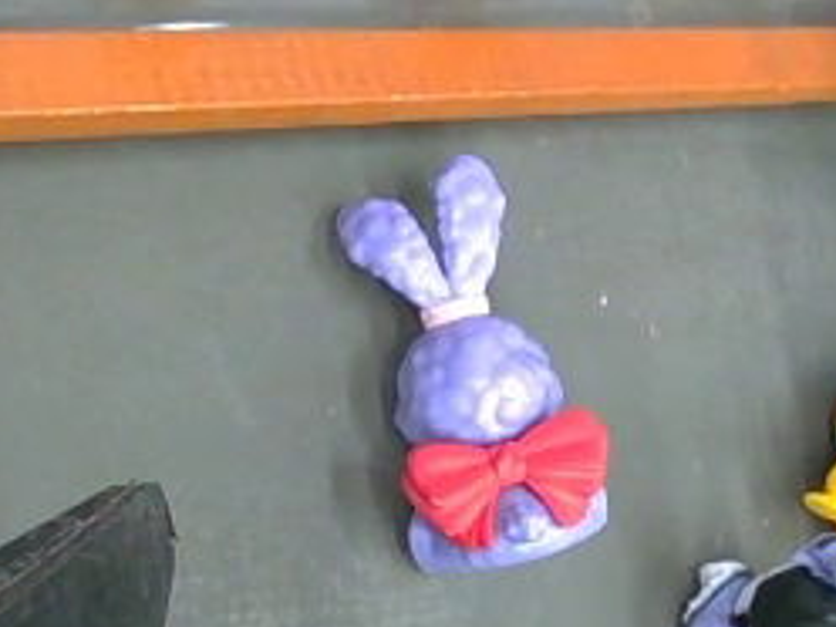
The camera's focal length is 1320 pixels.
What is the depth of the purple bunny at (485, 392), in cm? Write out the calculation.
Physical size ≈ 8.7 cm
Edge pixels: (437, 179), (523, 560)
Size in the image = √((523 − 437)² + (560 − 179)²) = 391 px
Depth = focal length × physical size ÷ size in the image = 1320 × 8.7 ÷ 391 = 29.4 cm
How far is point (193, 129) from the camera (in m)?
0.27
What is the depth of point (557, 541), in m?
0.28
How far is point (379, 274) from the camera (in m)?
0.29
